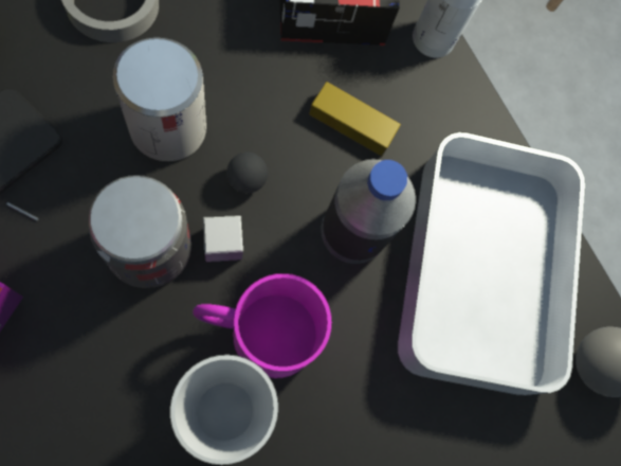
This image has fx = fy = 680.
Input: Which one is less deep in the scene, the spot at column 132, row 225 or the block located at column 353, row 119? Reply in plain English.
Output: Measured from the camera, the closer of the spot at column 132, row 225 and the block located at column 353, row 119 is the spot at column 132, row 225.
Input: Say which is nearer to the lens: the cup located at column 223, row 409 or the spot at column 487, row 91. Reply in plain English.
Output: Between the cup located at column 223, row 409 and the spot at column 487, row 91, the lens is nearest to the cup located at column 223, row 409.
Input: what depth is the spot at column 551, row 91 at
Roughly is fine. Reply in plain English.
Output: The spot at column 551, row 91 has a depth from the camera of 1.65 meters.
